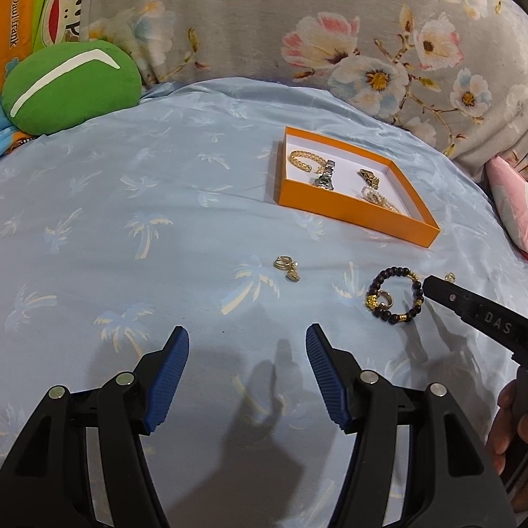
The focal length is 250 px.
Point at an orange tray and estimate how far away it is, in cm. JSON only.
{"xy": [351, 209], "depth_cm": 24.2}
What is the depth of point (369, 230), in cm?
25.2
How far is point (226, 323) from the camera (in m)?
0.154
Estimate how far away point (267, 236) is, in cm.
21.6
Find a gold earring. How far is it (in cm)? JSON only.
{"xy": [286, 267], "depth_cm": 19.1}
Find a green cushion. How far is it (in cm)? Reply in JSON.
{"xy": [70, 87], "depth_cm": 32.5}
